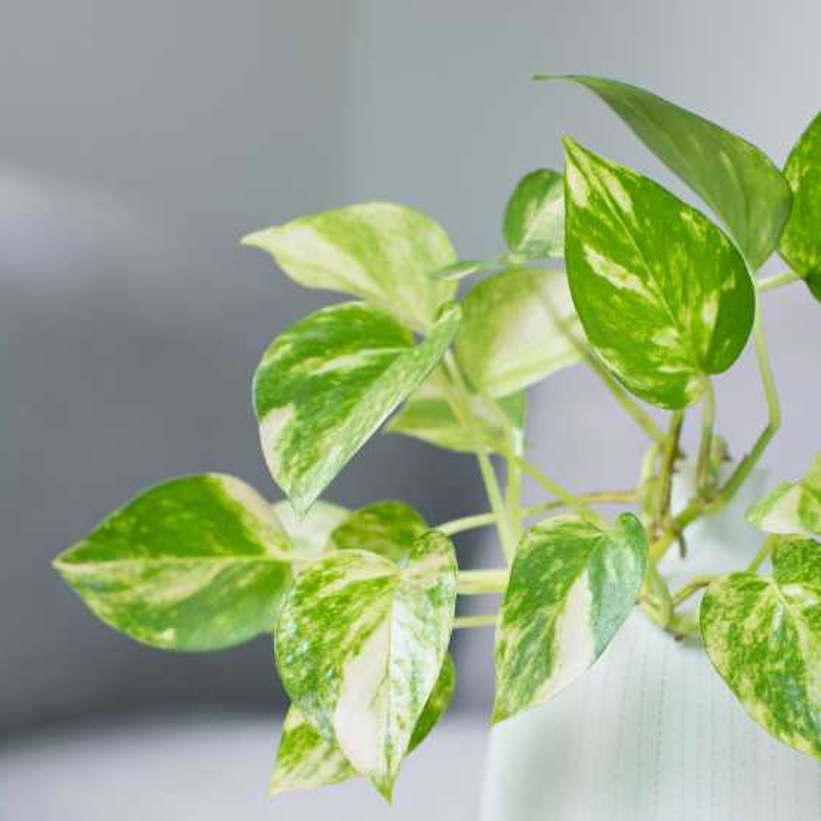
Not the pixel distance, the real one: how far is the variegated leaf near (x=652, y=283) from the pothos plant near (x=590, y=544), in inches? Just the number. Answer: 3.3
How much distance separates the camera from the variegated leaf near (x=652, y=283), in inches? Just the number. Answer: 36.7
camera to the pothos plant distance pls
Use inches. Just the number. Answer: 36.8
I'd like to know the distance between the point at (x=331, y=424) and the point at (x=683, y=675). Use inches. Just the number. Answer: 5.6
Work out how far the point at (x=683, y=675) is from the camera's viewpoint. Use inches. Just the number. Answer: 38.8
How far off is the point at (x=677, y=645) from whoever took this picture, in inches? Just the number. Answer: 39.1
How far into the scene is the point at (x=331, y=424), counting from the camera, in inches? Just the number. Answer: 37.3
